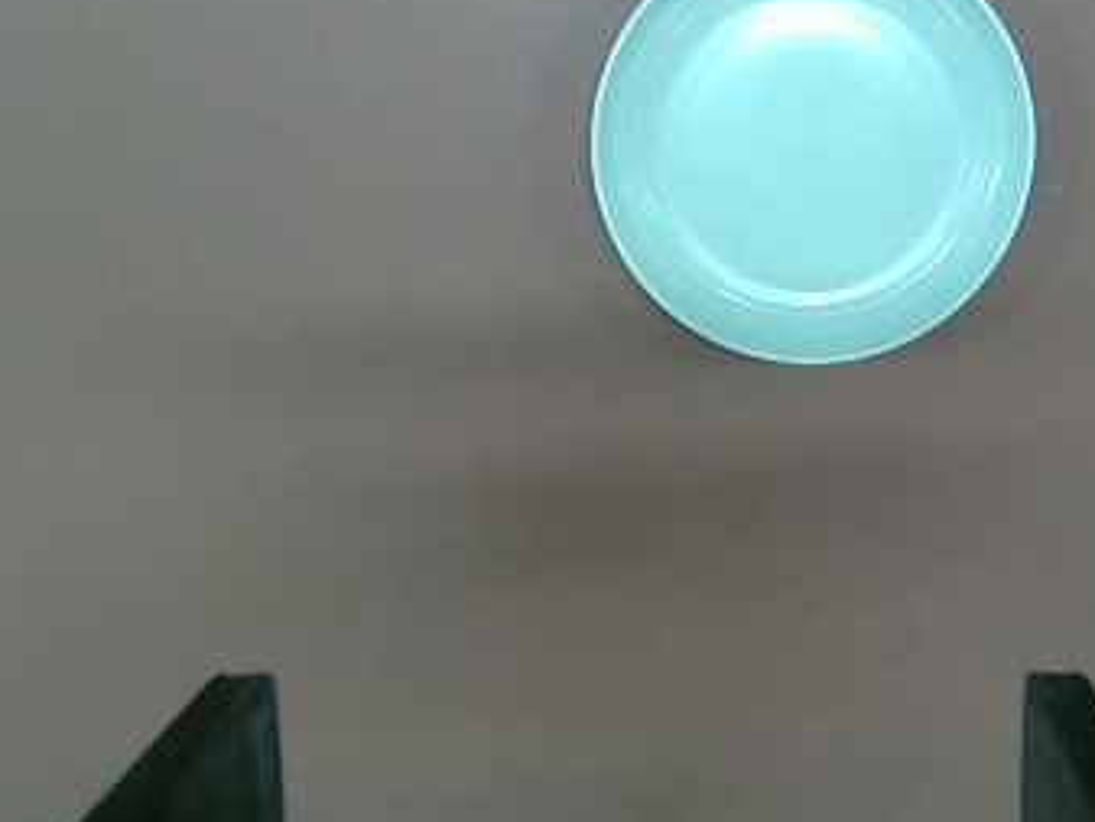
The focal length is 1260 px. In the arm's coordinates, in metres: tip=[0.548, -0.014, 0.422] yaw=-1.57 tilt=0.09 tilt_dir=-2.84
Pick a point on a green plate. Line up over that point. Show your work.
Green plate: pixel (813, 115)
Going straight down, the gripper lands at: (687, 205)
Error right in the picture ≈ 0.058 m
Error up in the picture ≈ 0.040 m
Picture right, in the arm's axes = (cos(yaw), sin(yaw)) = (cos(-1.57), sin(-1.57)) = (0.001, -1.000)
Picture up, in the arm's axes = (-sin(yaw), cos(yaw)) = (1.000, 0.001)
Move = error right × picture right + error up × picture up = 0.058 × (0.001, -1.000) + 0.040 × (1.000, 0.001) = (0.040, -0.058) m
New position = tip + move = (0.548, -0.014) + (0.040, -0.058) = (0.588, -0.072) m
Distance to move = √(0.040² + (-0.058)²) = 0.070 m
Lined up before moving (within 0.02 m)? 0.070 ≥ 0.02, so no
